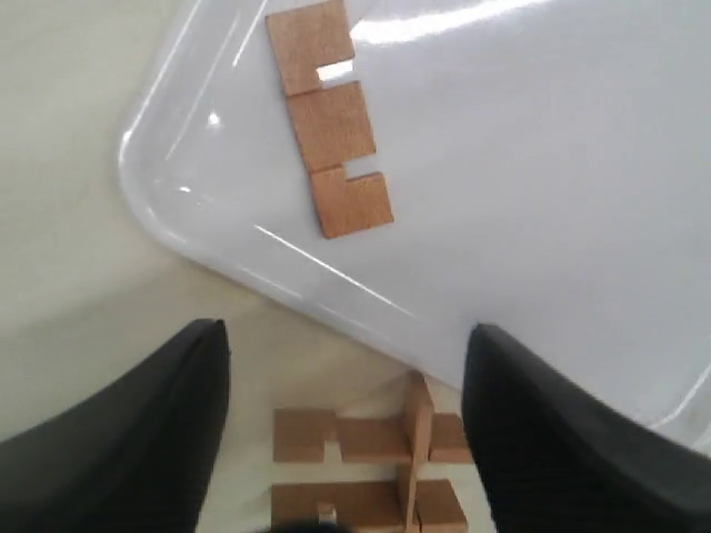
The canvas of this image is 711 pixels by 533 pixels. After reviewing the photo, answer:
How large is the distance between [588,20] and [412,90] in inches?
2.60

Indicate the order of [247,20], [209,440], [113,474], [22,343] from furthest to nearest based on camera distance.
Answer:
[22,343], [247,20], [209,440], [113,474]

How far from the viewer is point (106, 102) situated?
7.22 inches

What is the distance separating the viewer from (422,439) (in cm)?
20.3

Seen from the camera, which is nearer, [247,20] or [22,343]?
[247,20]

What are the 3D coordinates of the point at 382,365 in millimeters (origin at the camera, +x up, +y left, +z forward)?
(-50, -12, 219)

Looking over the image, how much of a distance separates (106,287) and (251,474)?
96 millimetres

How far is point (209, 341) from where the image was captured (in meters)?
0.103

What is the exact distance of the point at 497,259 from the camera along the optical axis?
8.37 inches

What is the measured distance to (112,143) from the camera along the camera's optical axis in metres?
0.187

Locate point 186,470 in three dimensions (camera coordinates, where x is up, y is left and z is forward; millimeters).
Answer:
(-39, 29, 94)

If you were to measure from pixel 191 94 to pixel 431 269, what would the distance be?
0.350 ft

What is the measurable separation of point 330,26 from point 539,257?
116mm

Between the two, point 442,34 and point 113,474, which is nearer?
point 113,474

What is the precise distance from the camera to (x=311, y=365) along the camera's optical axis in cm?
21.6

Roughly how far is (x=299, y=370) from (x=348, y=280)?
0.042m

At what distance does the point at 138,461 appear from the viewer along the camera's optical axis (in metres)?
0.073

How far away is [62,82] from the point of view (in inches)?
7.11

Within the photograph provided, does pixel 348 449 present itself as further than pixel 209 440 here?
Yes

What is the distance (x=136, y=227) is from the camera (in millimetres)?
195

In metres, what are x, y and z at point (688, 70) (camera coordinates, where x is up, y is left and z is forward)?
(0.063, -0.123, 0.202)

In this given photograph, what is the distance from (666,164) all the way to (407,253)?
10.4 cm

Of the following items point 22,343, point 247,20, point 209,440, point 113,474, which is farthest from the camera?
point 22,343
